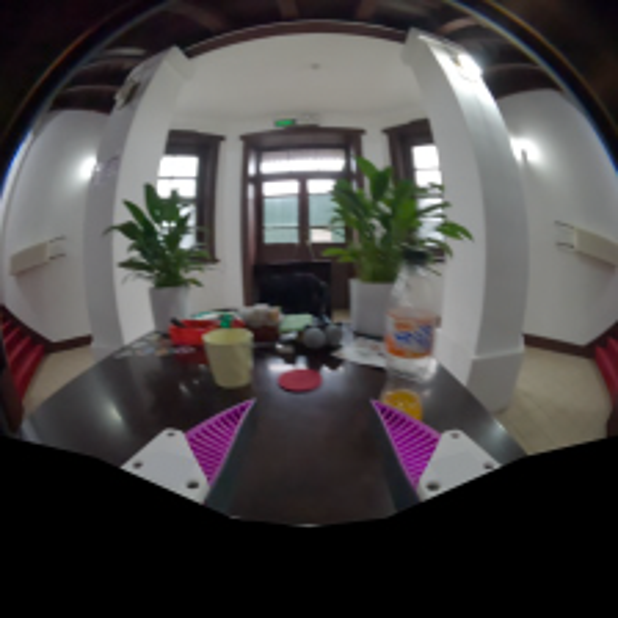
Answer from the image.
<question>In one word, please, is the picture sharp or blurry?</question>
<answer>Blurry</answer>
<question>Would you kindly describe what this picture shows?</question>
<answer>A wide, fisheye view shows a gripper with purple ribbed fingers over a dark, shiny table holding a pale cup, a red disc, a clear bottle and other items, with potted plants, white pillars and windows beyond.</answer>
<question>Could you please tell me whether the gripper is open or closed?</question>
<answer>The gripper is open.</answer>
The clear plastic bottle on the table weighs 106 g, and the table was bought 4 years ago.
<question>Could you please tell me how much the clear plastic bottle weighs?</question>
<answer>106 g</answer>
<question>Say the depth of the spot at column 255, row 169. Give it in centimeters. Digits only.</question>
<answer>312</answer>
